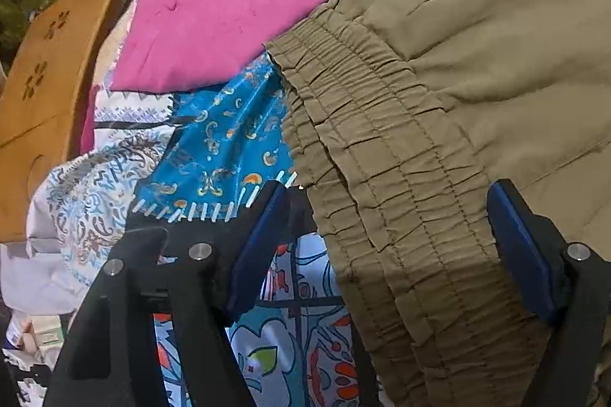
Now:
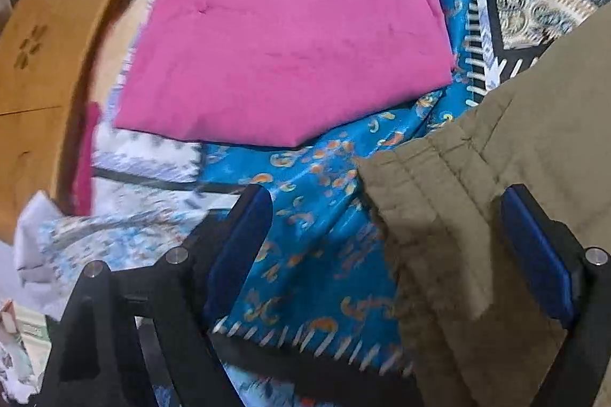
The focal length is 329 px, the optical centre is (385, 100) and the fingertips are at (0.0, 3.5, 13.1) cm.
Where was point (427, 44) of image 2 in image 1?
out of view
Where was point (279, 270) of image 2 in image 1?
[219, 145]
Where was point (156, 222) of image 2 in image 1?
[138, 146]
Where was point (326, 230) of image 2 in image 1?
[255, 111]
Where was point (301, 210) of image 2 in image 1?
[238, 104]
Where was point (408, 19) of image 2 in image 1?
out of view
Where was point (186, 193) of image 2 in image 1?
[163, 126]
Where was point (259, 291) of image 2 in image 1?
[206, 169]
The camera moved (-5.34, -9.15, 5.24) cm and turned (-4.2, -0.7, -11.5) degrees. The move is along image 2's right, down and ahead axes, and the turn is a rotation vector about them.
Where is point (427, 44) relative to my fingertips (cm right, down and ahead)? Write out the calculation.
Match in image 1: out of view, so can't triangulate
Depth ~ 19.5 cm
Right of the camera = (x - centre x) * depth / focal length = (427 - 385) * 19.5 / 329 = 2.5 cm
Down from the camera = (y - centre y) * depth / focal length = (44 - 100) * 19.5 / 329 = -3.3 cm
From the fingertips = (right, down, depth) - fingertips = (2.5, -3.3, 19.5) - (0.0, 3.5, 13.1) = (2.5, -6.8, 6.4) cm
Would the fingertips close on that exact spot? no
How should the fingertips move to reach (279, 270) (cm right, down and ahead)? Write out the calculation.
Match in image 1: (219, 145)
Lens distortion: too large to triangulate
Depth ~ 14.5 cm
Right of the camera ~ -5.4 cm
Down from the camera ~ 8.7 cm
From the fingertips = (right, down, depth) - fingertips = (-5.4, 8.7, 14.5) - (0.0, 3.5, 13.1) = (-5.4, 5.2, 1.4) cm
Would the fingertips close on that exact spot? no
